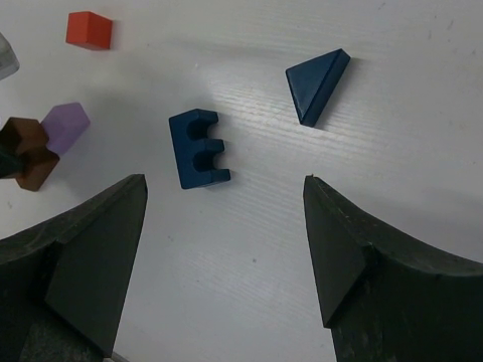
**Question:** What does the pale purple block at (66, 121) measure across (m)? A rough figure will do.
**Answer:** Somewhere near 0.04 m.

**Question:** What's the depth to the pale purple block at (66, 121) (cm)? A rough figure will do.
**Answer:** 38 cm, roughly.

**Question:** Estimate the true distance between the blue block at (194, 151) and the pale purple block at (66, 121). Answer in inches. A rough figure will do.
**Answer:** It's about 6 in.

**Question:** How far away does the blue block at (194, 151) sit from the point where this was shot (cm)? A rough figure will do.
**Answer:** Roughly 30 cm.

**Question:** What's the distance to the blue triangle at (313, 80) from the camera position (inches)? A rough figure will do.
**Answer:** Depth: 10 in.

